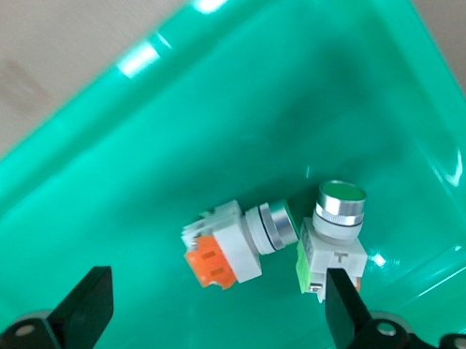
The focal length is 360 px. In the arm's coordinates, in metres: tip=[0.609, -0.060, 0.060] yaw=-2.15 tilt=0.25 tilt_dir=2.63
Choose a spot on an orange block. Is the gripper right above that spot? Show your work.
Orange block: at (211, 262)
Spot straight below the gripper: (223, 233)
Error right in the picture ~ -0.008 m
Error up in the picture ~ -0.021 m
Picture right, in the arm's axes = (cos(yaw), sin(yaw)) = (cos(-2.15), sin(-2.15)) = (-0.547, -0.837)
Picture up, in the arm's axes = (-sin(yaw), cos(yaw)) = (0.837, -0.547)
Move = error right * picture right + error up * picture up = -0.008 * (-0.547, -0.837) + (-0.021) * (0.837, -0.547) = (-0.013, 0.018) m
New position = tip + move = (0.609, -0.060) + (-0.013, 0.018) = (0.596, -0.042) m
Distance to move = sqrt((-0.013)**2 + 0.018**2) = 0.022 m
Lined up (within 0.02 m)? 0.022 >= 0.02, so no
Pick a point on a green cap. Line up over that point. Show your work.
Green cap: at (344, 191)
Spot straight below the gripper: (223, 233)
Error right in the picture ~ 0.069 m
Error up in the picture ~ 0.015 m
Picture right, in the arm's axes = (cos(yaw), sin(yaw)) = (cos(-2.15), sin(-2.15)) = (-0.547, -0.837)
Picture up, in the arm's axes = (-sin(yaw), cos(yaw)) = (0.837, -0.547)
Move = error right * picture right + error up * picture up = 0.069 * (-0.547, -0.837) + 0.015 * (0.837, -0.547) = (-0.025, -0.066) m
New position = tip + move = (0.609, -0.060) + (-0.025, -0.066) = (0.584, -0.126) m
Distance to move = sqrt((-0.025)**2 + (-0.066)**2) = 0.071 m
Already lined up (within 0.02 m)? 0.071 >= 0.02, so no
